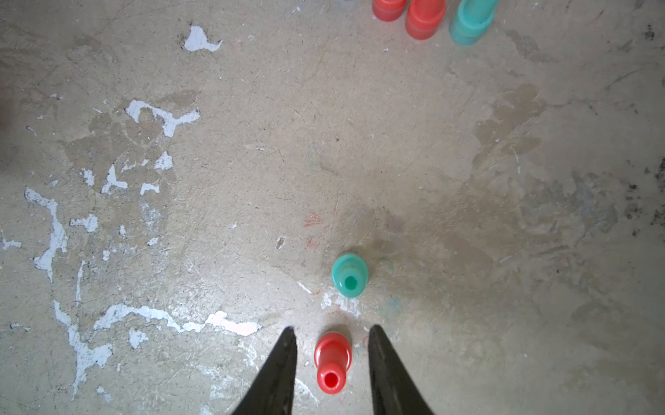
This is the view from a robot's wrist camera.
Operator: The spot at pixel <157, 262>: less than 10 centimetres from camera?
Robot: no
Operator: Camera distance of the spot at pixel <433, 243> (cm)? Just the number.
Robot: 17.3
Operator: 8.9 centimetres: is the spot at pixel <310, 341> farther than that from the camera?
Robot: yes
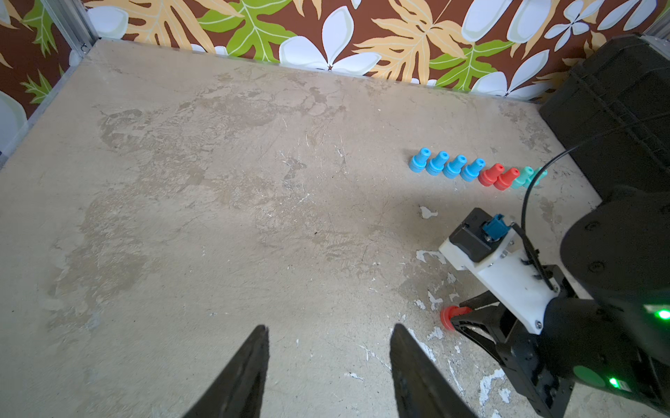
Operator: The spot at pixel <354, 366>: less than 60 centimetres from camera?
Robot: yes
Operator: Camera distance of the spot at pixel <474, 38> (cm)? Just the number.
Robot: 52.4
Operator: 40 centimetres: is the spot at pixel <189, 219> farther than that from the camera?
Robot: no
